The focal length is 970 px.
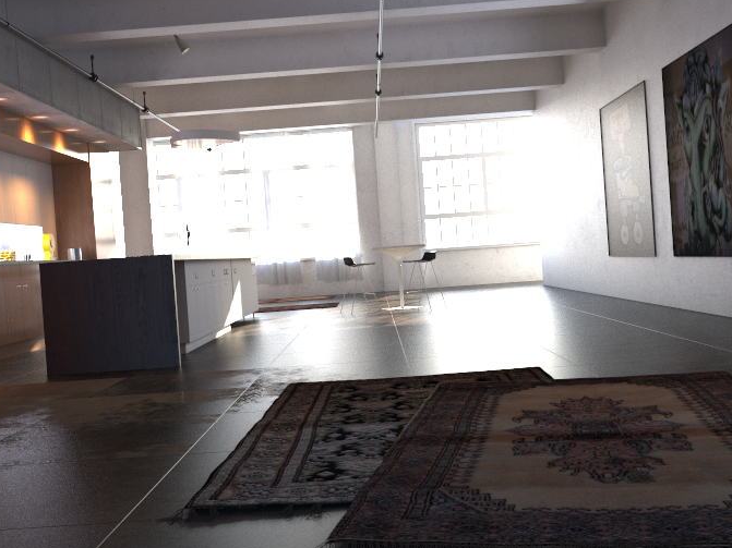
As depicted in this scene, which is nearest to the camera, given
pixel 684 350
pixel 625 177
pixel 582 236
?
pixel 684 350

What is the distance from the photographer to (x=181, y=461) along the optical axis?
4153 millimetres

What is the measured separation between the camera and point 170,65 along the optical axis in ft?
43.8

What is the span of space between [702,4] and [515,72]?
22.2ft

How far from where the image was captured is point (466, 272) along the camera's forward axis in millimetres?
22038

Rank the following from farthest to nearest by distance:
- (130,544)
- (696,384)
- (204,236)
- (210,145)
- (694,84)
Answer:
1. (204,236)
2. (210,145)
3. (694,84)
4. (696,384)
5. (130,544)

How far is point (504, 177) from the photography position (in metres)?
22.1

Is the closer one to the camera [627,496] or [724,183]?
[627,496]

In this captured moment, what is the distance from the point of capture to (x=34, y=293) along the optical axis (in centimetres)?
1109

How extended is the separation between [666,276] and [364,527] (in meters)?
9.20

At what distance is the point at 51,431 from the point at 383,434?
6.45ft

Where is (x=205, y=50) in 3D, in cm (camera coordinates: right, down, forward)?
(-223, -311, 1335)

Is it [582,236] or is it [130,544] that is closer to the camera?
[130,544]

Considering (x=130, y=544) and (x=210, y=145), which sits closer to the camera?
(x=130, y=544)

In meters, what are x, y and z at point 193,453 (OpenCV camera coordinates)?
(-0.77, 0.80, 4.31)

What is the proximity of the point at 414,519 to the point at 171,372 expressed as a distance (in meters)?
5.17

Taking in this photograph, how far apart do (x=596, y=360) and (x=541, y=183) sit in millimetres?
12586

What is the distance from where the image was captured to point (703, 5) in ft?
31.2

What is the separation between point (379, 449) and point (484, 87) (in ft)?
42.4

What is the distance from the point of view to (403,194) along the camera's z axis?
21848mm

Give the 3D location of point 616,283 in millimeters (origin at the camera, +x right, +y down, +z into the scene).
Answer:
(3514, 137, 13615)

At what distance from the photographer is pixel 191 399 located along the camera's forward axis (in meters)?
6.10

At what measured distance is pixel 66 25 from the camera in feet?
34.3
